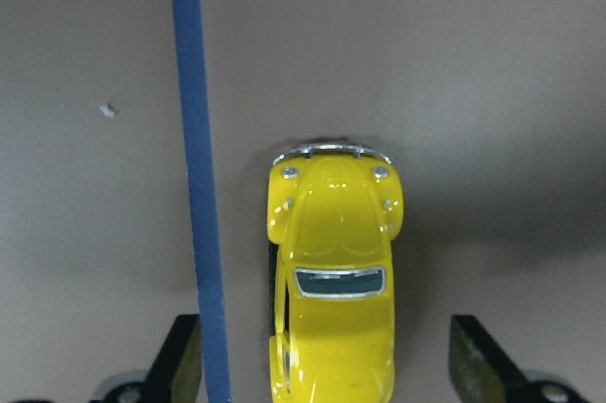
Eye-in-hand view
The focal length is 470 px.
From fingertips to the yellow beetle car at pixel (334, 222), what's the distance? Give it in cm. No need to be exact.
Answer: It's 4 cm.
